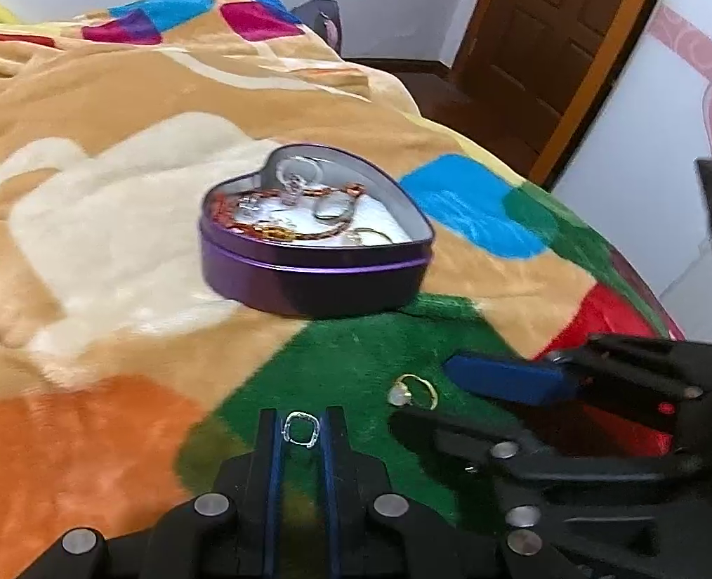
Depth estimate for point [436, 34], please. Round it.
186 cm
Estimate depth: point [629, 477]. Round it.
9 cm
quick check: point [549, 166] or point [541, 193] closer to cam?
point [541, 193]
Let me know the depth of point [424, 105]. Round it.
175 cm
What's nearer the camera in this picture, point [258, 103] or point [537, 191]?
point [258, 103]
